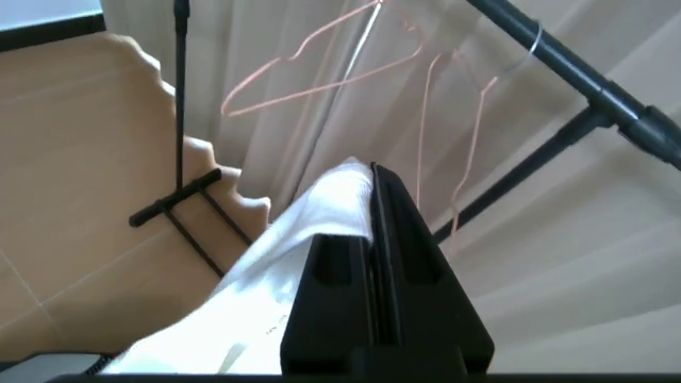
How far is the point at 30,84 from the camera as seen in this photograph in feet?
4.750

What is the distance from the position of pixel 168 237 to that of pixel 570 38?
1334mm

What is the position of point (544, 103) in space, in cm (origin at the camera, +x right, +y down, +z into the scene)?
(34.6, -14.8, 57.5)

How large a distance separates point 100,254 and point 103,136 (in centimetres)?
53.6

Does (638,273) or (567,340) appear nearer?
(638,273)

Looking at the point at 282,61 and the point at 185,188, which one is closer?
the point at 282,61

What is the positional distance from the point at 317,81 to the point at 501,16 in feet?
2.082

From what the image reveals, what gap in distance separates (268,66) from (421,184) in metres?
0.549

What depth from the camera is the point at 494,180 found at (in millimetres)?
694

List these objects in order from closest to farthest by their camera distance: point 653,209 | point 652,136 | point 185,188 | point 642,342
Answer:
point 652,136, point 653,209, point 642,342, point 185,188

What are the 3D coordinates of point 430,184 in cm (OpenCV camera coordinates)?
(22.9, -1.8, 86.1)

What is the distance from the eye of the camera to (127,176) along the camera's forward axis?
4.521ft

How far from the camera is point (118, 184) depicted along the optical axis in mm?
1348

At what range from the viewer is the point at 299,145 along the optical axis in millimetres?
1087

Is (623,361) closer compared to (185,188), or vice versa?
(623,361)

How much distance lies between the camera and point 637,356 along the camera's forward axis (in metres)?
0.689

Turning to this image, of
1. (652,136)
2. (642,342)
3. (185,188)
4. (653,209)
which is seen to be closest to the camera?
(652,136)

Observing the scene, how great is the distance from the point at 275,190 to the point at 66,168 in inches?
31.56

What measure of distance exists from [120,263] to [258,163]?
1.947 ft

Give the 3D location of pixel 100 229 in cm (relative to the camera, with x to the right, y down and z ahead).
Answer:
(-86.4, 13.6, 123.7)

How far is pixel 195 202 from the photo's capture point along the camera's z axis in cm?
141.6

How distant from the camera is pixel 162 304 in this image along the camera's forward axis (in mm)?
1175

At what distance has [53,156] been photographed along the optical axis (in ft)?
4.329
